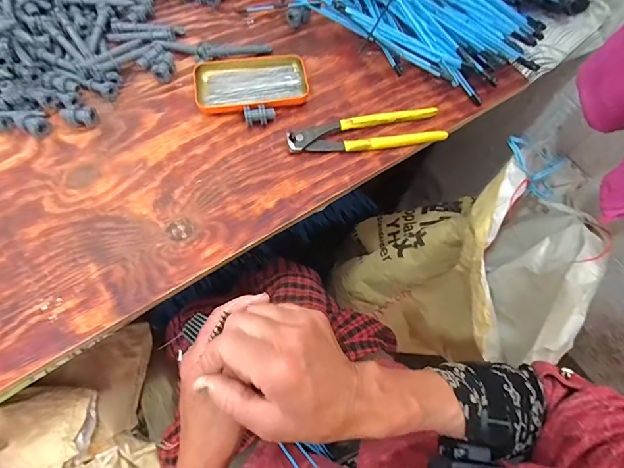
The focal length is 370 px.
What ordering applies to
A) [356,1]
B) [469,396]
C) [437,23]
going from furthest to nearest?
[356,1] → [437,23] → [469,396]

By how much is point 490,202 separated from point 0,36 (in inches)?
28.03

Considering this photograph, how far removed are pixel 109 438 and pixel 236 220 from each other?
1.778 feet

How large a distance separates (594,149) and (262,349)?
2.562 feet

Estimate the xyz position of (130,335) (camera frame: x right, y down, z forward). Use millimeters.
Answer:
(-350, 195, 717)

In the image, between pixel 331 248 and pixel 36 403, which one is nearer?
pixel 36 403

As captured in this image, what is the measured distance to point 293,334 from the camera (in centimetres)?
25.9

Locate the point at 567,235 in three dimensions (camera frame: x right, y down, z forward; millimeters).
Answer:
(416, 2, 592)

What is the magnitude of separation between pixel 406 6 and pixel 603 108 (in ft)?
0.959

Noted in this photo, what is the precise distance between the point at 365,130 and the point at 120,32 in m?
0.376

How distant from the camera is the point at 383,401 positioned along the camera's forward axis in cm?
27.5

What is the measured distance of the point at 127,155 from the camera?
1.494ft

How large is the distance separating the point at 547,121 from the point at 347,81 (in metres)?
0.528

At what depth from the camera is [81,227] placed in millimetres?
418

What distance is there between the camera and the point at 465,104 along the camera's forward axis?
0.514m

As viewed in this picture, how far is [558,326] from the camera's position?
0.509m

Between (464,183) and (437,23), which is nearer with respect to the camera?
(437,23)

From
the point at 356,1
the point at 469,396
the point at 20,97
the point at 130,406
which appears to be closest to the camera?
the point at 469,396

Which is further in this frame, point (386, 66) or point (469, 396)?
point (386, 66)

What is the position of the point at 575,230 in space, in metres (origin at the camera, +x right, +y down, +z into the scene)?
(0.422, -0.005, 0.582)

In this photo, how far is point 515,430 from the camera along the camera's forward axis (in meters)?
0.310

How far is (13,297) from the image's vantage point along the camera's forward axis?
15.18 inches

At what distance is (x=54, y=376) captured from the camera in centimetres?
60.1
